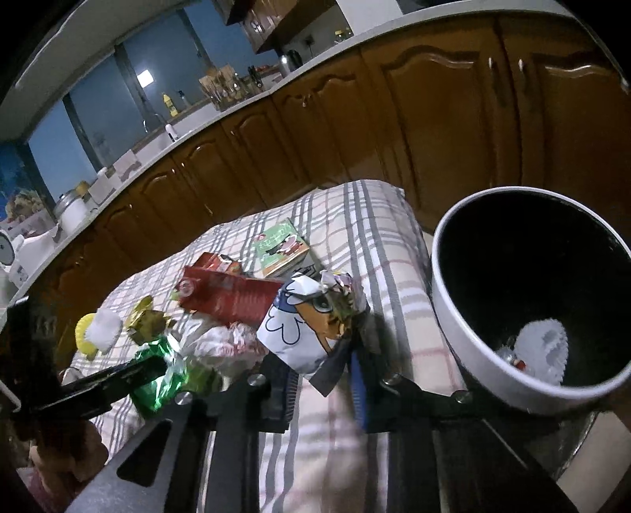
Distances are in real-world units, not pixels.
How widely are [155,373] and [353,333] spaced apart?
155 millimetres

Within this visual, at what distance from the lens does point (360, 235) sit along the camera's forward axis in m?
0.23

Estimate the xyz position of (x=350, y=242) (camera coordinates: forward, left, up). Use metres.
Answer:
(0.232, -0.029, 0.026)

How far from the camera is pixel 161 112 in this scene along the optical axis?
128.5 centimetres

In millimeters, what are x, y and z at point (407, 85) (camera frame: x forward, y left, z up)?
(498, -242, 510)

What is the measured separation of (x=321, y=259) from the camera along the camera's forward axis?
0.24 m

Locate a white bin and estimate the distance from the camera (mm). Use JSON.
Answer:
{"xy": [465, 327], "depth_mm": 105}

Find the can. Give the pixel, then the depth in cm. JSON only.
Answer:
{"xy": [157, 379], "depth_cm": 14.2}

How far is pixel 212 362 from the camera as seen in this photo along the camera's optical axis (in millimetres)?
145

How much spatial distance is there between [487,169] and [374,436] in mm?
647

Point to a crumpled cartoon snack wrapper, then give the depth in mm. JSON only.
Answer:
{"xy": [307, 323], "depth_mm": 94}

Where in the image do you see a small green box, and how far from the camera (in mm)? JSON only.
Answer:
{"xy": [280, 246], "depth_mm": 236}

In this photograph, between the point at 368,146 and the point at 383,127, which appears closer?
the point at 383,127

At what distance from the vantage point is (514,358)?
0.570 ft

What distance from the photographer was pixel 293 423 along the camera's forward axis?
13.3cm

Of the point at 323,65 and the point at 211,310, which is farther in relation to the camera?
the point at 323,65

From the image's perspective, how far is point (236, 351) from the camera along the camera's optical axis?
142mm

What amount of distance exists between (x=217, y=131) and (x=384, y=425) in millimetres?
1539

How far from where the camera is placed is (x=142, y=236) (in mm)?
1208

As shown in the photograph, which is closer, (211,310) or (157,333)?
(211,310)

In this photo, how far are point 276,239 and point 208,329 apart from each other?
12.5 centimetres
